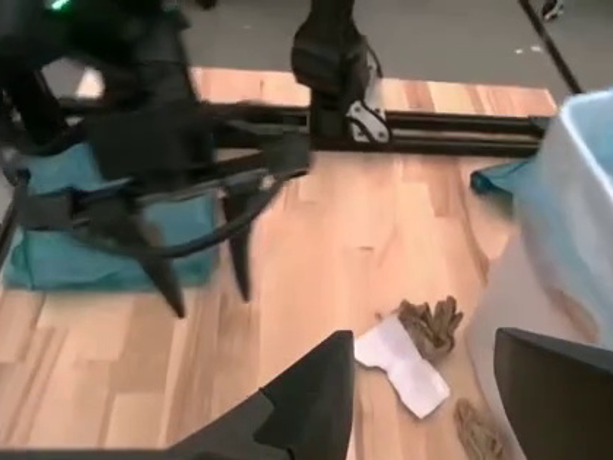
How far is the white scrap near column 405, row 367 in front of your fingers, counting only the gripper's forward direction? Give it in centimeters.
About 33.0 centimeters, forward only.
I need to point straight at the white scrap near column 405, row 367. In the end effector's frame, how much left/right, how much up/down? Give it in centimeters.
The gripper should go 1.6 centimeters to the right and 21.7 centimeters down.
